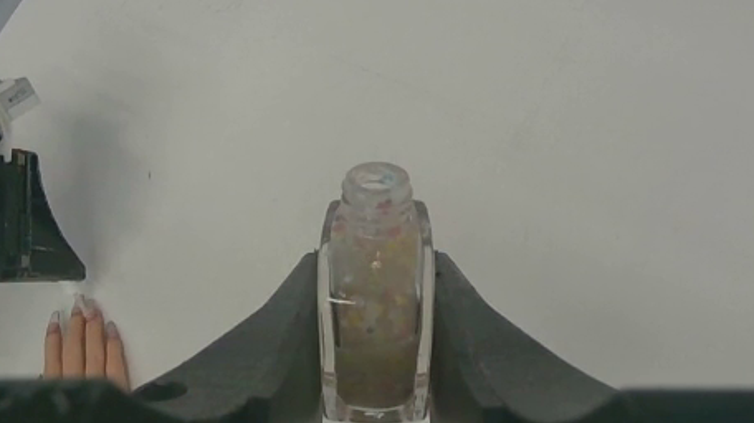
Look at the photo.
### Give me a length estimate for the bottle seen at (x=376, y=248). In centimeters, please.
~4.8 centimeters

